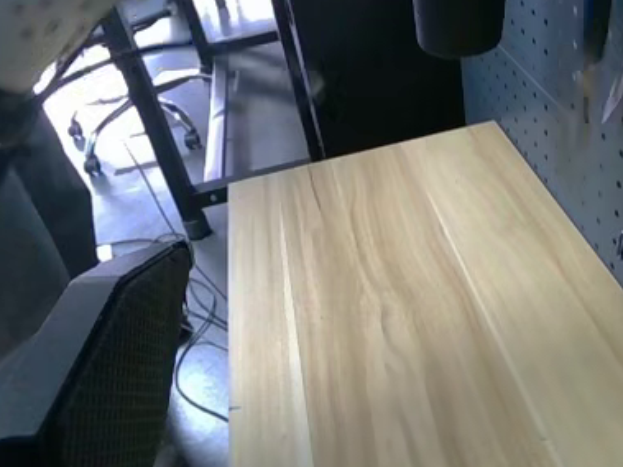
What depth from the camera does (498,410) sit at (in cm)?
39.9

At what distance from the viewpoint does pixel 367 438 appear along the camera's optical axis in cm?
40.6

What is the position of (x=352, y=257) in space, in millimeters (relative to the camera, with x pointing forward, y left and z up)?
(541, -35, -20)

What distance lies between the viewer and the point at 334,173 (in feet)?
2.123

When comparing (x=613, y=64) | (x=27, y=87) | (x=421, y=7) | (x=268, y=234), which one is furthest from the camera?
(x=268, y=234)

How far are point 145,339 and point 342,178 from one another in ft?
1.827

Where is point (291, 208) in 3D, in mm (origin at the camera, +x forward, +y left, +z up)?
(620, 18, 25)

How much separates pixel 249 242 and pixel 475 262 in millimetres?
207

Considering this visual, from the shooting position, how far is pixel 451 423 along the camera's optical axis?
40.0cm

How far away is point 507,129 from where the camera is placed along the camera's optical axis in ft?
2.068

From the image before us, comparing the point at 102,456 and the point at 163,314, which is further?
the point at 163,314

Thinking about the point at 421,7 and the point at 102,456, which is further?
the point at 421,7

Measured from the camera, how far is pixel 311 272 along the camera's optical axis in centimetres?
54.1

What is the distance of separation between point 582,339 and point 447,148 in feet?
0.876

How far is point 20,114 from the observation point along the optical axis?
0.297 meters

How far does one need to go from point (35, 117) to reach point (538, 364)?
1.080 feet

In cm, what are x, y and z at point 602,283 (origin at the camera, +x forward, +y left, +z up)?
(45.7, -20.9, -3.6)

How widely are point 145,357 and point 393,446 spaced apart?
0.339m

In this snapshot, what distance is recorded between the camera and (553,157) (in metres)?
0.524

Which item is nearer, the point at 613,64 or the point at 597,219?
the point at 613,64

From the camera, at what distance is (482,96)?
69.1cm

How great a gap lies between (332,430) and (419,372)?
0.069 m

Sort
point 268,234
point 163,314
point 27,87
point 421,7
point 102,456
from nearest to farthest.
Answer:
point 102,456
point 163,314
point 27,87
point 421,7
point 268,234
